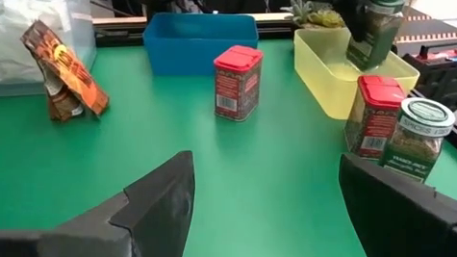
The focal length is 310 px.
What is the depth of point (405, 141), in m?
0.276
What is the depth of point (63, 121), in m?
0.410
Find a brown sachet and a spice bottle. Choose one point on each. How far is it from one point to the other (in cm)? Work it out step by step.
Brown sachet: at (73, 89), depth ~ 37.8 cm
Spice bottle: at (425, 119), depth ~ 26.3 cm
Difference in the image plane ~ 36.2 cm
Depth difference = 37.8 - 26.3 = 11.5 cm
Distance = sqrt(difference in the image plane**2 + depth difference**2) = sqrt(36.2**2 + 11.5**2) = 38.0 cm
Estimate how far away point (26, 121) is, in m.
0.407
